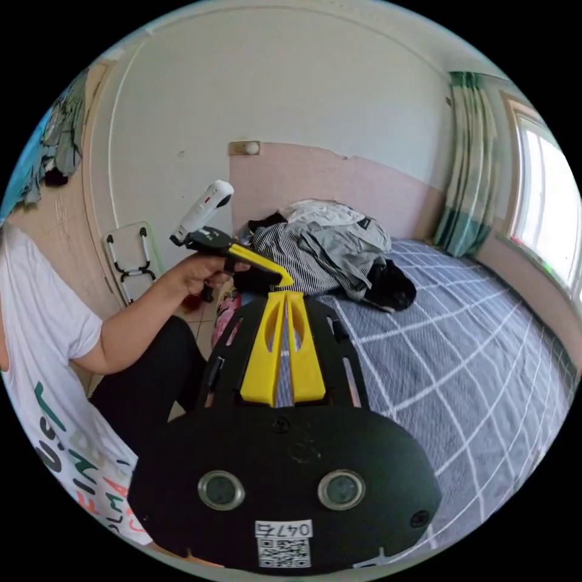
Operator: What depth does the camera see point 331,169 at (inches)?
Robot: 34.5 inches
Operator: Is the distance from the camera to point 411,277 smaller than the distance from the camera to point 154,230?
Robot: yes
Operator: Which of these is closer to the viewer: point 420,302 or point 423,225?
Robot: point 420,302
Operator: Of point 374,276 and point 400,234, which one is farther from the camera?
Robot: point 400,234
Operator: So how far is point 420,302 from point 331,169 (inches)?
Robot: 36.2 inches
Operator: I want to know how far point 411,277 is from point 400,234. Use inches.
Robot: 32.5 inches
